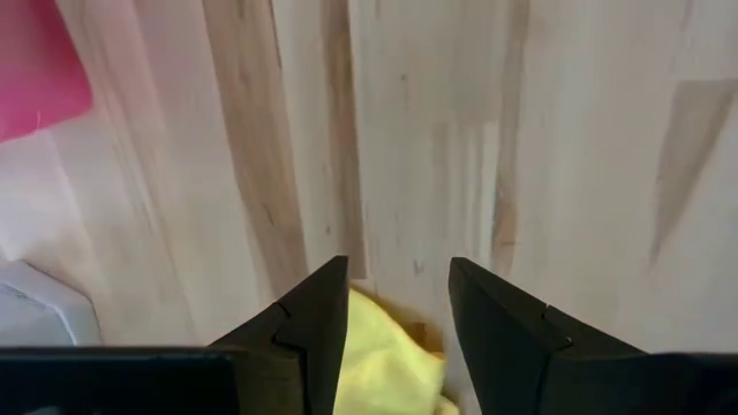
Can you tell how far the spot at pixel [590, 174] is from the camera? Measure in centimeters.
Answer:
~23.3 cm
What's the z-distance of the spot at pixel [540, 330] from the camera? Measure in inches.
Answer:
~2.6 in
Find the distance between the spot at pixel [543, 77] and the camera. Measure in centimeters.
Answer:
~21.5 cm
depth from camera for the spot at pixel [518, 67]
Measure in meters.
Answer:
~0.215 m
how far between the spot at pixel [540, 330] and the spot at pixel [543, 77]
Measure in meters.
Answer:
~0.192 m
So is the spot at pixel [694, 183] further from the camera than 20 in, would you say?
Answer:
no
